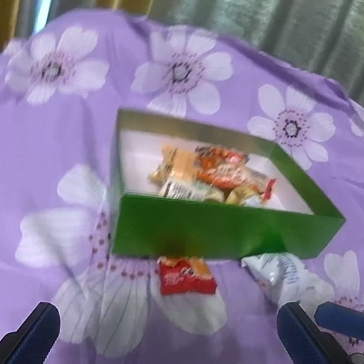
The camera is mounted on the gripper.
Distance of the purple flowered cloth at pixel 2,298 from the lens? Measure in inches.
6.4 in.

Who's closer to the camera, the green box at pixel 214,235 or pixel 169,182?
The green box at pixel 214,235.

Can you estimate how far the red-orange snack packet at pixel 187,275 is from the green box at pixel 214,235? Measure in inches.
1.8 in.

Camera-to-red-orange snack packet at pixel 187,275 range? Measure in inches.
8.8 in.

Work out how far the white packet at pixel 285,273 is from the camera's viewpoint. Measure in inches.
8.8 in.

